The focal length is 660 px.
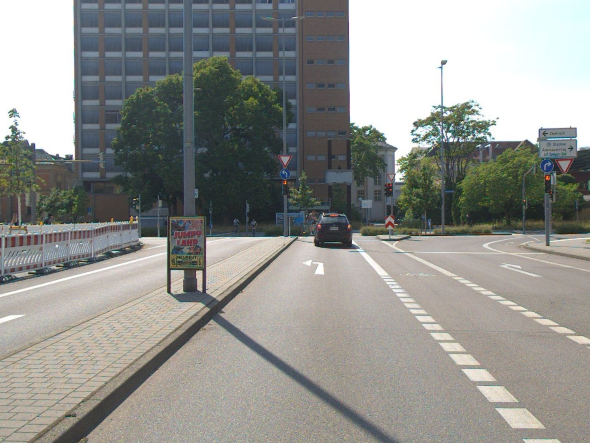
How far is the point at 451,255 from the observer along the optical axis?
24.2 m

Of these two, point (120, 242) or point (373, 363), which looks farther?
point (120, 242)

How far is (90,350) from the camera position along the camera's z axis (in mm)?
6659

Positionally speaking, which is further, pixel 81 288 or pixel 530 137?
pixel 530 137

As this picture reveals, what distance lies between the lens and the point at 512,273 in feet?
55.4

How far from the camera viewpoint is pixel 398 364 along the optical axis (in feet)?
22.0

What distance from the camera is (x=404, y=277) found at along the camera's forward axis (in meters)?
15.8

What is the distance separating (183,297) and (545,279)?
9219 mm

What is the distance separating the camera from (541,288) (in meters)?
13.8

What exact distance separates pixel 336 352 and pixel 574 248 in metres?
21.6

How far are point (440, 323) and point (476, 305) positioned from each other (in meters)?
2.26

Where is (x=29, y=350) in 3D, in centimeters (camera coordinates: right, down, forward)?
(-260, 121, 662)

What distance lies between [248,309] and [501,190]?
59.9 metres

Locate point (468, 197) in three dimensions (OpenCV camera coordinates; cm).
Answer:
(1853, -242, 6913)

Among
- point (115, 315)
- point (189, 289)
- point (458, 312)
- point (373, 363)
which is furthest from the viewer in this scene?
point (189, 289)

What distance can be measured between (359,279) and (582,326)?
6598mm

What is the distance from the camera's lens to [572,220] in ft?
222

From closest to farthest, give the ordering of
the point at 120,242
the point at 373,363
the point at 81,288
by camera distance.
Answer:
the point at 373,363
the point at 81,288
the point at 120,242

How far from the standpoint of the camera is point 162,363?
661 cm

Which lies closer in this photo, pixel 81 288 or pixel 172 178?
pixel 81 288

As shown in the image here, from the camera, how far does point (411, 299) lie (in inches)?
464

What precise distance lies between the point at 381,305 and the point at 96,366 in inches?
229

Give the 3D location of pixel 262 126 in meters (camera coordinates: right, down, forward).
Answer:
(-3.81, -10.86, 78.72)
